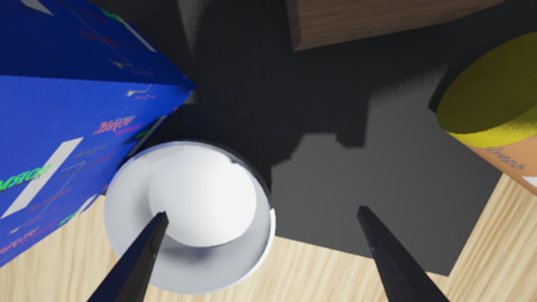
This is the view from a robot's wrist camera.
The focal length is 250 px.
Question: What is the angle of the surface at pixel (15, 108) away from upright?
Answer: about 0°

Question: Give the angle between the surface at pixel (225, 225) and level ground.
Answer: about 0°

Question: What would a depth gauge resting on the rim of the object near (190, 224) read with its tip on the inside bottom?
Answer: about 3 centimetres

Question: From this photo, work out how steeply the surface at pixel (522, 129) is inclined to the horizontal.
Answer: about 39°

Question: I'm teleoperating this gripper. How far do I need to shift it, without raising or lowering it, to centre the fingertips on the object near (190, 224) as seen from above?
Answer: about 5 centimetres

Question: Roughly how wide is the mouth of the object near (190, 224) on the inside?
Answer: about 11 centimetres

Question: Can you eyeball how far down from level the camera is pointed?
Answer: about 76°

